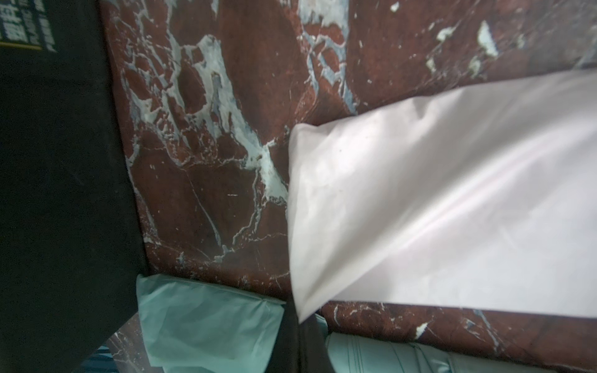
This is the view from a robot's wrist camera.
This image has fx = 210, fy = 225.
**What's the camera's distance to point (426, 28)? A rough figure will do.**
Point (426, 28) has a depth from the camera of 8 centimeters.

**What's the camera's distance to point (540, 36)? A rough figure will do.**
Point (540, 36) has a depth from the camera of 7 centimeters.

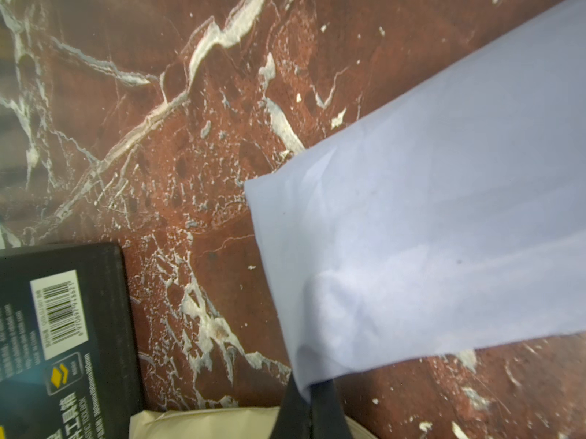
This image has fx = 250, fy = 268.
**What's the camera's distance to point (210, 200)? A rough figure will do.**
Point (210, 200) has a depth from the camera of 14 centimeters.

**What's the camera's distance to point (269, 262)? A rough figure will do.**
Point (269, 262) has a depth from the camera of 13 centimeters.

